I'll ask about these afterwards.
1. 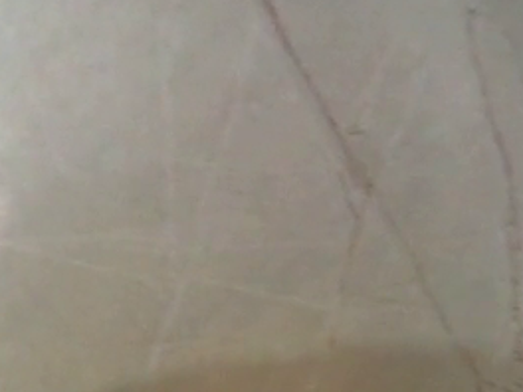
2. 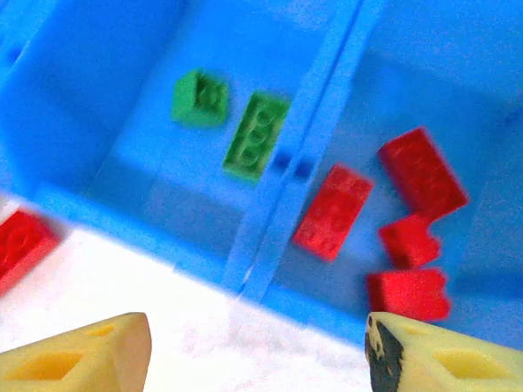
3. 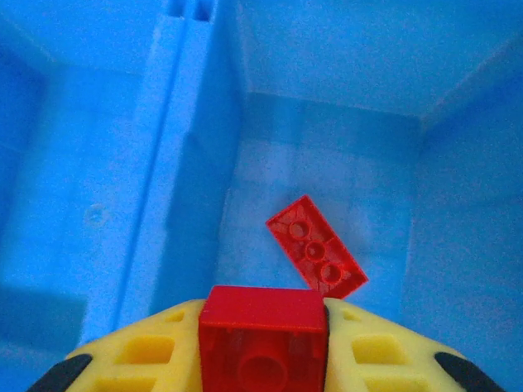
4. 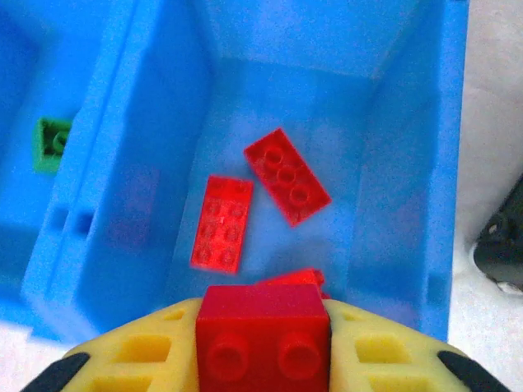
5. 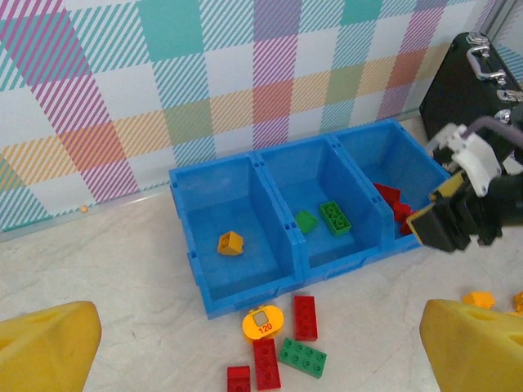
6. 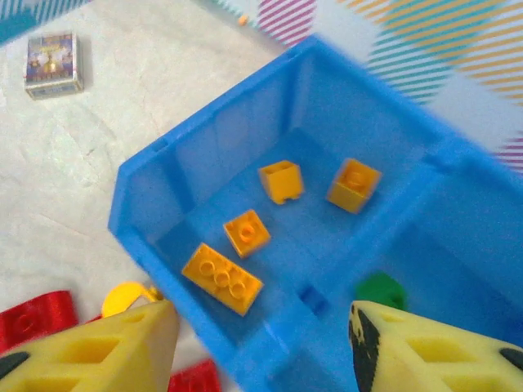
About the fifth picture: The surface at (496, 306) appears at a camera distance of 52.5 cm.
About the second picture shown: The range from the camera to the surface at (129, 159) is 26.9 cm.
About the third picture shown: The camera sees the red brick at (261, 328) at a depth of 7.0 cm.
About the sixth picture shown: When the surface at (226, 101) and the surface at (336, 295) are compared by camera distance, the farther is the surface at (226, 101).
